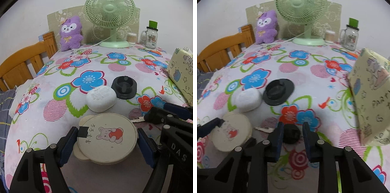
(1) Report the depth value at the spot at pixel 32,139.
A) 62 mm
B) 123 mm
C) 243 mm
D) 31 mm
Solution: B)
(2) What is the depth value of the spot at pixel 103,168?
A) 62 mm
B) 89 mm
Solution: B)
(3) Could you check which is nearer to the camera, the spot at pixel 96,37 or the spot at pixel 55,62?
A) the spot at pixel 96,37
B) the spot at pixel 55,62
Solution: B)
